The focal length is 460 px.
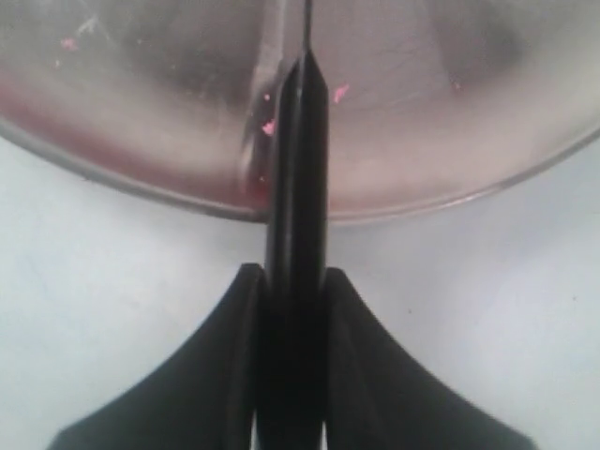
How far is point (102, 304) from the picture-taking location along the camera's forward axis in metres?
0.128

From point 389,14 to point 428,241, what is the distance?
0.066 m

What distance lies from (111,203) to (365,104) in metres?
0.075

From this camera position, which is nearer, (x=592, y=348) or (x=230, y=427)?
(x=230, y=427)

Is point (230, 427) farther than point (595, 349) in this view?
No

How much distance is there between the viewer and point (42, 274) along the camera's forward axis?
124mm

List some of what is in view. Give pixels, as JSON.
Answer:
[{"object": "black knife", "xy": [298, 151]}]

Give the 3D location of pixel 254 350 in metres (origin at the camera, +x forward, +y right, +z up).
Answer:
(0.084, -0.008, -0.027)

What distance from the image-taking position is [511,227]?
144 mm

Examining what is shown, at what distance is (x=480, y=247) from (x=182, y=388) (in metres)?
0.105

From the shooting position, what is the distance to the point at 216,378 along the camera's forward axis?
7.4 cm

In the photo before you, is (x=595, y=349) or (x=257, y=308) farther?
(x=595, y=349)

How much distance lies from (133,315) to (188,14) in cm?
8.3

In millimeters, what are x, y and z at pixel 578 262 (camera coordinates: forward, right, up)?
(151, 90, -19)

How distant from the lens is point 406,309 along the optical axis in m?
0.143

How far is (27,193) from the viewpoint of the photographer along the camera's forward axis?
119 millimetres

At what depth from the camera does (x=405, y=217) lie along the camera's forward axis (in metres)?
0.139

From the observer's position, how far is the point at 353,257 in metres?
0.139
